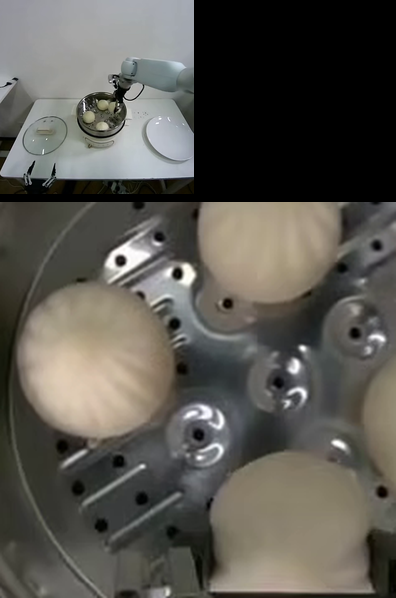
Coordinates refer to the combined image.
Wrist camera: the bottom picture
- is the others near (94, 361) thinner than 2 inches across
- no
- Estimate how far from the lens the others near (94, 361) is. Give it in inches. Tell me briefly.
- Estimated at 9.7 inches.
